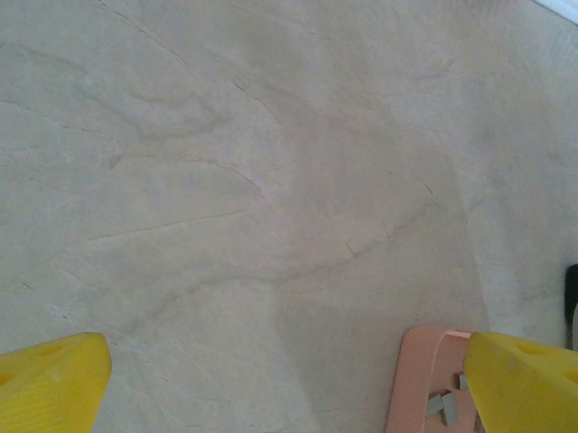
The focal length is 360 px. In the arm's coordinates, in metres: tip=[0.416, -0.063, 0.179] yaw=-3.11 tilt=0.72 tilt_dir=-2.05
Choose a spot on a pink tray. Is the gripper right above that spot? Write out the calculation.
Pink tray: pixel (432, 354)
Where the gripper would land: (192, 306)
Error right in the image ≈ 0.169 m
Error up in the image ≈ -0.039 m
Image right, in the arm's axes = (cos(yaw), sin(yaw)) = (cos(-3.11), sin(-3.11)) = (-1.000, -0.032)
Image up, in the arm's axes = (-sin(yaw), cos(yaw)) = (0.032, -1.000)
Move = error right × image right + error up × image up = 0.169 × (-1.000, -0.032) + (-0.039) × (0.032, -1.000) = (-0.170, 0.034) m
Goal = tip + move = (0.416, -0.063) + (-0.170, 0.034) = (0.246, -0.029) m
Distance to move = √((-0.170)² + 0.034²) = 0.173 m
Lined up (within 0.02 m)? 0.173 ≥ 0.02, so no
